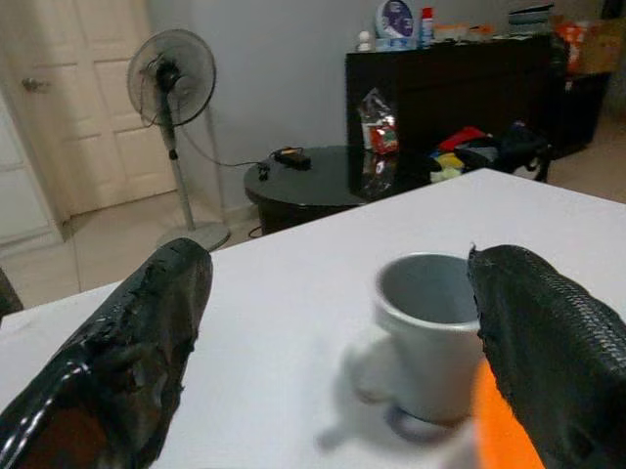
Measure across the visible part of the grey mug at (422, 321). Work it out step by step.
True size ≈ 11.0 cm
Endpoints: (402, 409), (439, 254)
Apparent size = √((439 − 402)² + (409 − 254)²) = 159 px
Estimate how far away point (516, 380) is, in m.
0.08
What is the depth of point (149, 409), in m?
0.07
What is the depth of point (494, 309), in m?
0.09
